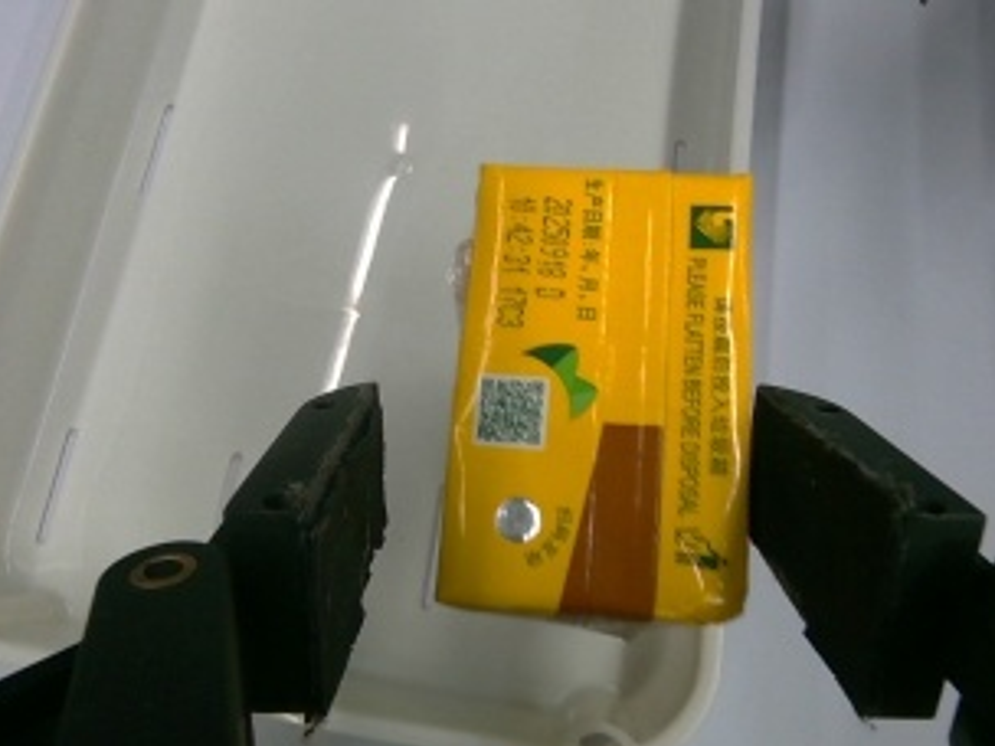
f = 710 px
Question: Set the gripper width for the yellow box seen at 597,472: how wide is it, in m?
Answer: 0.039 m, roughly.

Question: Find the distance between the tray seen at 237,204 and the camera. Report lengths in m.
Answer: Somewhere near 0.234 m.

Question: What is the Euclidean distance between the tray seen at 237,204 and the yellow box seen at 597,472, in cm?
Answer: I get 18.7 cm.

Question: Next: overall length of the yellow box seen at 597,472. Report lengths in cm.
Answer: I make the yellow box seen at 597,472 about 6.1 cm.

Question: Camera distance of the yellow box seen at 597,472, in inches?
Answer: It's roughly 3.7 in from the lens.

